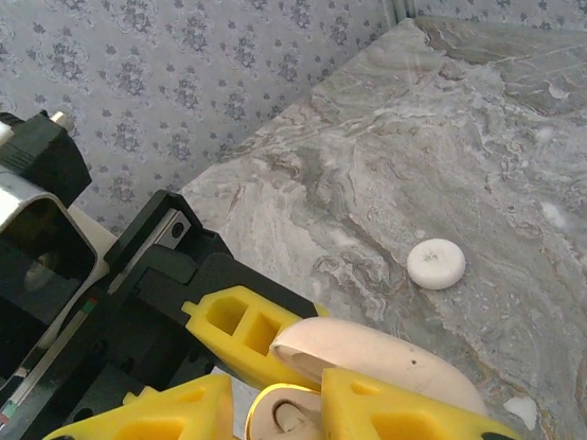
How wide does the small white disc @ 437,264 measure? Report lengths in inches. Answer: It's about 1.9 in across.
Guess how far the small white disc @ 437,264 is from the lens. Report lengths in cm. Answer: The depth is 35.9 cm.
